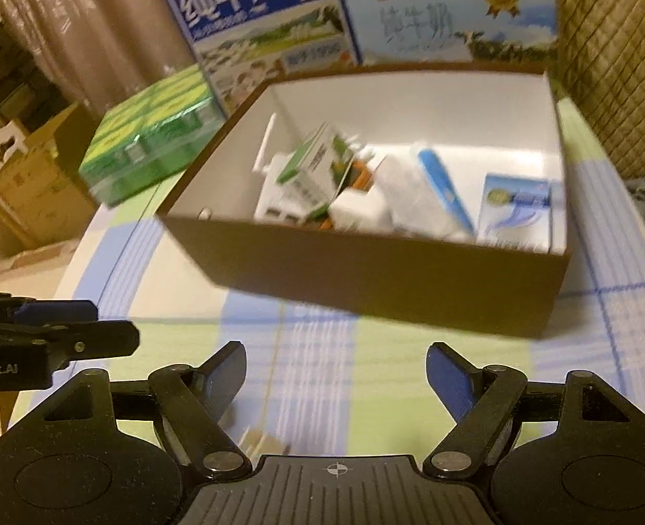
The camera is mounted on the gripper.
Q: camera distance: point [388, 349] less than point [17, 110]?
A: yes
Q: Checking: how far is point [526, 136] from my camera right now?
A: 14.0 inches
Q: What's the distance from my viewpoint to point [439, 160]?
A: 15.1 inches
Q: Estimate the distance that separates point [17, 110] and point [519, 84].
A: 70.4 inches
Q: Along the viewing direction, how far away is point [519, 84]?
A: 12.4 inches
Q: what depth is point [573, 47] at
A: 16.6 inches
